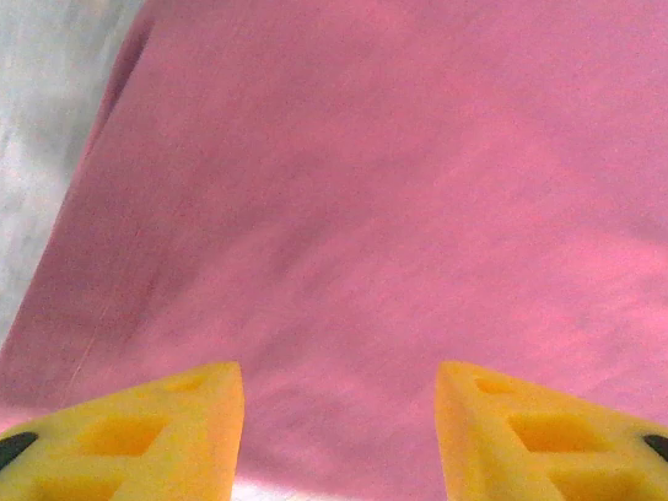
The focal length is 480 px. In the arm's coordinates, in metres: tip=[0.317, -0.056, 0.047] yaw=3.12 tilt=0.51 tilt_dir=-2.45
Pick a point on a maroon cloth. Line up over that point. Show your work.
Maroon cloth: pixel (397, 144)
Spot straight below the gripper: (283, 324)
Gap right in the image ≈ 0.033 m
Gap up in the image ≈ 0.048 m
Image right, in the arm's axes = (cos(yaw), sin(yaw)) = (cos(3.12), sin(3.12)) = (-1.000, 0.022)
Image up, in the arm's axes = (-sin(yaw), cos(yaw)) = (-0.022, -1.000)
Move = gap right × image right + gap up × image up = 0.033 × (-1.000, 0.022) + 0.048 × (-0.022, -1.000) = (-0.034, -0.047) m
Target = tip + move = (0.317, -0.056) + (-0.034, -0.047) = (0.283, -0.103) m
Length of the move = √((-0.034)² + (-0.047)²) = 0.058 m
Lined up before moving (within 0.02 m)? 0.058 ≥ 0.02, so no
